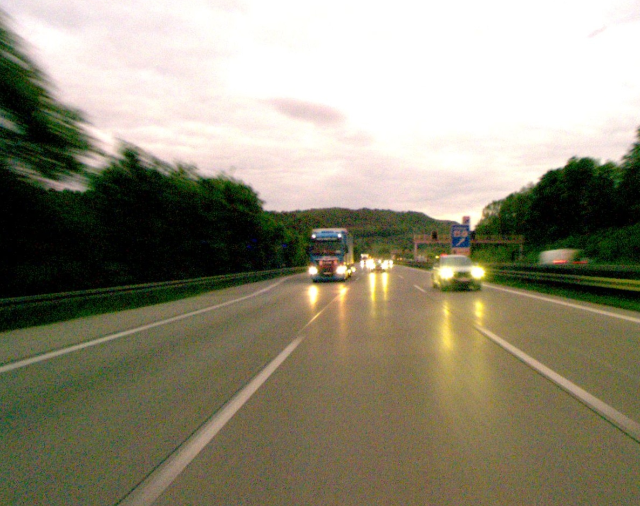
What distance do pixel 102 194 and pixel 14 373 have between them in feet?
75.9

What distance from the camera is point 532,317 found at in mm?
12266

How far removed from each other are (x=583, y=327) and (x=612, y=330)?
62cm

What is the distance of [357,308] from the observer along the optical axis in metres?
16.4

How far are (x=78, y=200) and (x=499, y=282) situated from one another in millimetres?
23853

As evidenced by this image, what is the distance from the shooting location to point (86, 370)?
27.0 feet

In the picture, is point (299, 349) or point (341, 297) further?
point (341, 297)

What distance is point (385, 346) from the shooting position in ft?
29.5

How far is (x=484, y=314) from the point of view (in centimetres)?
1345

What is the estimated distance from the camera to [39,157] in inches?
876

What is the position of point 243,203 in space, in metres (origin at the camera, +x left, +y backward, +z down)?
(7.42, -50.66, -4.84)

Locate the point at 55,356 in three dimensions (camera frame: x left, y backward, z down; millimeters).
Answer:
(4819, -9641, 1925)

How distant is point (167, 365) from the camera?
27.4 feet

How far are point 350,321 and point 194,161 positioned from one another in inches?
1206

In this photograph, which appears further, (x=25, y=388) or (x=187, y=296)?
(x=187, y=296)

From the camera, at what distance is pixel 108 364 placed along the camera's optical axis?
8.76 m

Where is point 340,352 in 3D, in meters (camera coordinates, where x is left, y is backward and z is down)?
(-0.41, -8.86, 1.80)

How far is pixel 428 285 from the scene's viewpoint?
2753 centimetres

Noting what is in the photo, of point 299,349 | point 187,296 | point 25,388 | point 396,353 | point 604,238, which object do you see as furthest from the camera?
point 604,238

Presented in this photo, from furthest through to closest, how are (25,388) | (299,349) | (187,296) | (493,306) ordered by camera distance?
(187,296) > (493,306) > (299,349) > (25,388)

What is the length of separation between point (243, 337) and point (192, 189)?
24.7m

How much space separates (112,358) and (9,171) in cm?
1677

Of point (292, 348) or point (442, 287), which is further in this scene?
point (442, 287)
